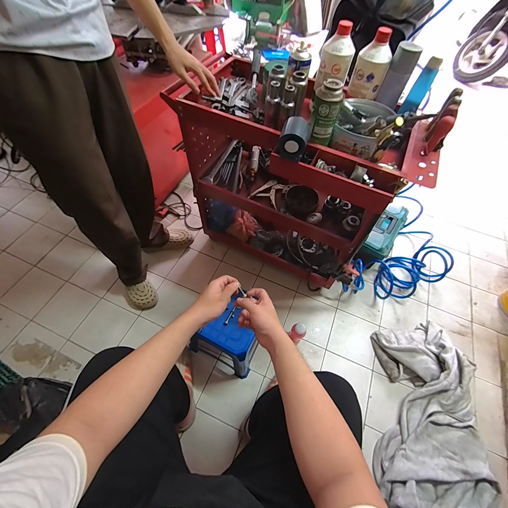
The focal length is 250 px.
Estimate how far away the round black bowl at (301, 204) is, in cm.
96.9
